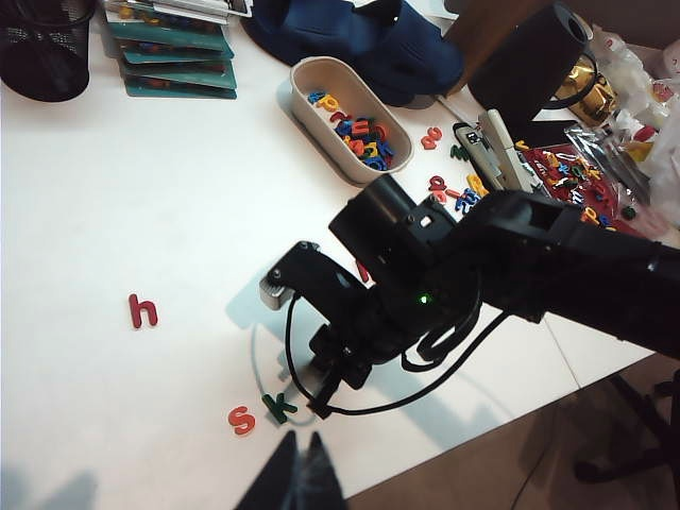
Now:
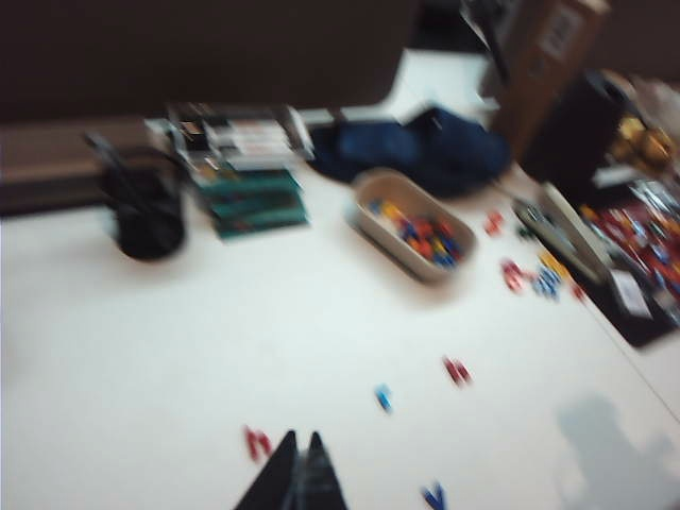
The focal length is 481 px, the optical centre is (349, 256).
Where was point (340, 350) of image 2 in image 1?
[251, 236]
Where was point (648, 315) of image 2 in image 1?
hidden
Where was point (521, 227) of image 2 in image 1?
[456, 146]
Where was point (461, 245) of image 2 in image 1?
[395, 152]
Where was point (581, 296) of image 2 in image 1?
hidden
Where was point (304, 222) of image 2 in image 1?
[230, 93]
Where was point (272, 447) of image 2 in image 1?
[162, 323]
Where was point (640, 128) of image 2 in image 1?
[589, 71]
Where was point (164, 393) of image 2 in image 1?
[41, 250]
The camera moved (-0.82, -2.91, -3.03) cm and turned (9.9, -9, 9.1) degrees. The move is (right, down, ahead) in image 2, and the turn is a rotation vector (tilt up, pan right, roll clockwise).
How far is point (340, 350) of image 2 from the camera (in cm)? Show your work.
Same point in image 1: (251, 236)
Lens distortion: small
Without the rotation = (251, 236) rotated by (-9.9, 9, -9.1) degrees = (332, 329)
Disparity in y = 329 - 350 = -21 px
Pixels from centre = 329 - 256 = 73 px
Depth = (focal length * move down - pixels from centre * move ahead) / disparity = (481 * (-2.91) - 73 * (-3.03)) / (-21) = (-1399.71 - (-221.19)) / (-21) = -1178.52 / (-21) = 56.1 cm
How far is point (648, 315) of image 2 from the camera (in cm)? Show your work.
Same point in image 1: hidden, so can't triangulate
Depth by eye: about 71.4 cm
